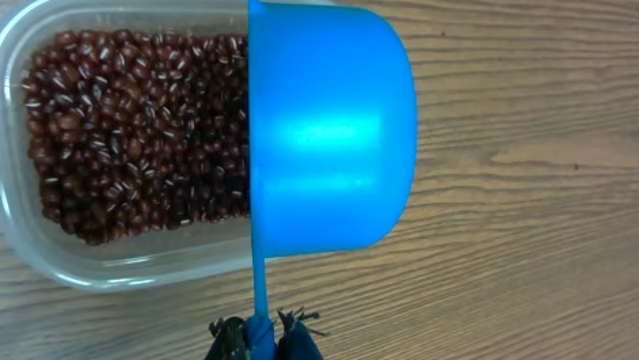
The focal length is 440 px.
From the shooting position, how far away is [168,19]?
0.593 feet

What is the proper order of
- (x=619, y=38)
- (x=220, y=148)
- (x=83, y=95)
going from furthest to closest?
1. (x=619, y=38)
2. (x=220, y=148)
3. (x=83, y=95)

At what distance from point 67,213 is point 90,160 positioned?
2.3 cm

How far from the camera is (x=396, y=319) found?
33.5 centimetres

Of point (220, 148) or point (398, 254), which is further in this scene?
point (398, 254)

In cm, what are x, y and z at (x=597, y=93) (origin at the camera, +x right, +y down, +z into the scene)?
(25.2, -7.9, 42.4)

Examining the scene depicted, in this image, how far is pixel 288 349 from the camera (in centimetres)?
7.5

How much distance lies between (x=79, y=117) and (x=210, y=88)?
6.3 cm

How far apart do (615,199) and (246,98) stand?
0.411m

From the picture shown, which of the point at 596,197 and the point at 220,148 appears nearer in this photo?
the point at 220,148

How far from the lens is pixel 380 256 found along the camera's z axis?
0.319 meters

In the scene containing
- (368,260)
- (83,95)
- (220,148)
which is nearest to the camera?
(83,95)

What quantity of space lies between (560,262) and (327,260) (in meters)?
0.256

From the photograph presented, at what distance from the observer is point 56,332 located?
217mm

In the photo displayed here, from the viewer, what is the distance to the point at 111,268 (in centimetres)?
16.4

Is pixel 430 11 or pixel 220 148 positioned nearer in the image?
pixel 220 148

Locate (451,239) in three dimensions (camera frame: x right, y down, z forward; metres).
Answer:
(0.101, 0.046, 0.353)

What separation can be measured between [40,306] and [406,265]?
0.787ft

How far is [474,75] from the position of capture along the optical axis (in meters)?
0.343

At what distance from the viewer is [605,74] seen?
1.403 ft

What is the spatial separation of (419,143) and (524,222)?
0.460ft

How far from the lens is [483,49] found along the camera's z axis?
346 millimetres

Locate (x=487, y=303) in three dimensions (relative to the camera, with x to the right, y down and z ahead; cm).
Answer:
(14.1, 10.4, 38.4)
